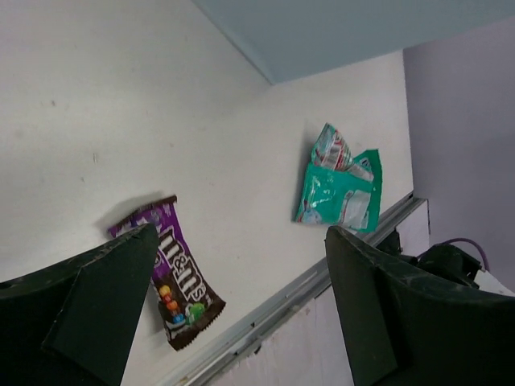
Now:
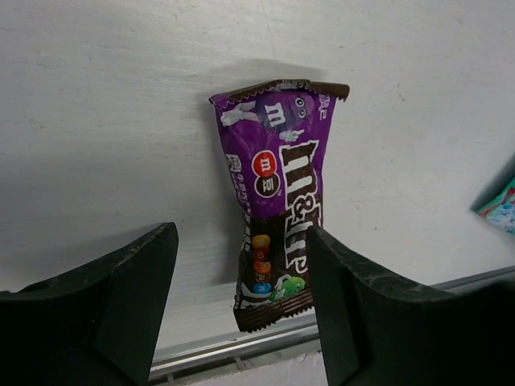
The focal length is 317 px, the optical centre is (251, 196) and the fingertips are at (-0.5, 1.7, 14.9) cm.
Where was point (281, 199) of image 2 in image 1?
[165, 264]
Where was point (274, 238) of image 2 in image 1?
[172, 285]
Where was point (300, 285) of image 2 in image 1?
[201, 308]
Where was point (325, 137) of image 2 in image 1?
[176, 222]
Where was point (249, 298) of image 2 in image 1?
[174, 329]
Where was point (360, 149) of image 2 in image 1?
[202, 219]
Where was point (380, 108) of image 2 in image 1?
[202, 195]
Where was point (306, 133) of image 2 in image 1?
[163, 225]
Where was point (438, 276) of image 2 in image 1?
[297, 270]
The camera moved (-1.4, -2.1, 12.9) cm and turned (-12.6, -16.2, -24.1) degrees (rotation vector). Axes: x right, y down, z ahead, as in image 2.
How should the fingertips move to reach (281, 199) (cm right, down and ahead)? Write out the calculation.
Match in image 1: (165, 264)
Lens distortion: small
With the camera's turn undone = (165, 264) rotated by (12.6, 16.2, 24.1) degrees = (250, 173)
Shift in x = 250 - 281 = -31 px
Pixels from centre = 250 - 251 = -1 px
Depth = (focal length * move right - pixels from centre * move ahead) / shift = (317 * (-1.4) - (-1) * 12.9) / (-31) = (-443.8 - (-12.9)) / (-31) = -430.9 / (-31) = 13.9 cm
Right of the camera = (x - centre x) * depth / focal length = (281 - 251) * 13.9 / 317 = 1.3 cm
Down from the camera = (y - centre y) * depth / focal length = (199 - 196) * 13.9 / 317 = 0.1 cm
Offset = (right, down, depth) - fingertips = (1.3, 0.1, 13.9) - (-0.5, 1.7, 14.9) = (1.8, -1.6, -1.0) cm
Between the fingers? maybe
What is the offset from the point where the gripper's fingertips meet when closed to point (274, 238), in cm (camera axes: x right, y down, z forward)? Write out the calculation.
Match in image 1: (172, 285)
Lens distortion: small
With the camera's turn undone = (172, 285) rotated by (12.6, 16.2, 24.1) degrees = (249, 194)
Shift in y = 194 - 238 = -44 px
Pixels from centre = 194 - 196 = -2 px
Depth = (focal length * move down - pixels from centre * move ahead) / shift = (317 * (-2.1) - (-2) * 12.9) / (-44) = (-665.7 - (-25.8)) / (-44) = -639.9 / (-44) = 14.5 cm
Right of the camera = (x - centre x) * depth / focal length = (274 - 251) * 14.5 / 317 = 1.1 cm
Down from the camera = (y - centre y) * depth / focal length = (238 - 196) * 14.5 / 317 = 1.9 cm
Offset = (right, down, depth) - fingertips = (1.1, 1.9, 14.5) - (-0.5, 1.7, 14.9) = (1.6, 0.2, -0.4) cm
Between the fingers? yes
